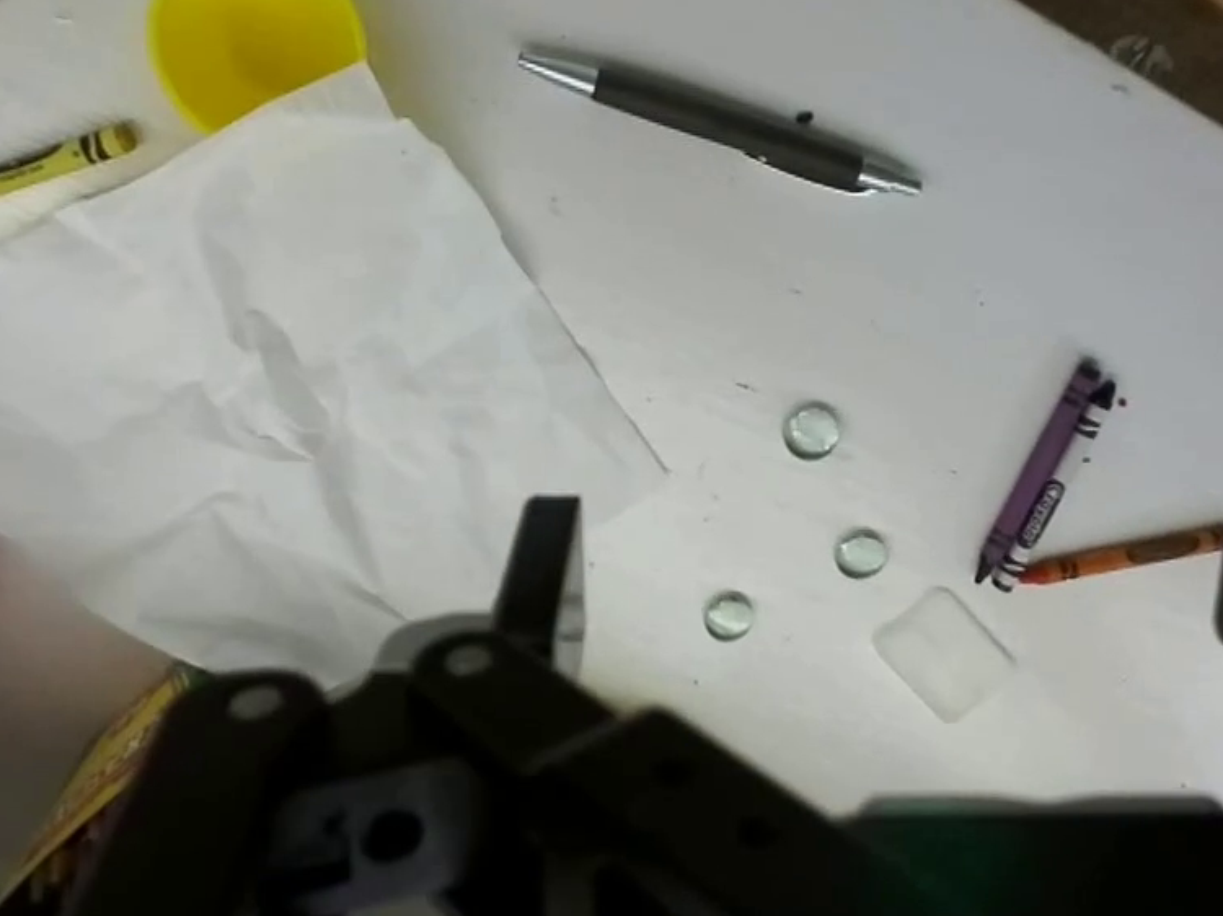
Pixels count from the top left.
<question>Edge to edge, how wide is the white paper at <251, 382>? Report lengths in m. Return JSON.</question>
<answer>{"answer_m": 0.195}</answer>
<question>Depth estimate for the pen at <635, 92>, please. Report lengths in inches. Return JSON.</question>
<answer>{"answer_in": 14.8}</answer>
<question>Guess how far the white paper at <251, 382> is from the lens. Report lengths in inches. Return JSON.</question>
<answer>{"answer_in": 15.4}</answer>
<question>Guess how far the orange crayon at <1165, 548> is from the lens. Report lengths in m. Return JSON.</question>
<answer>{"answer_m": 0.455}</answer>
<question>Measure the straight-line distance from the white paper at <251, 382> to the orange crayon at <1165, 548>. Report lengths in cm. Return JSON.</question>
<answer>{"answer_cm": 33.7}</answer>
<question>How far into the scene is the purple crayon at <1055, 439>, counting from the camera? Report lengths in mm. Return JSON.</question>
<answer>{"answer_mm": 434}</answer>
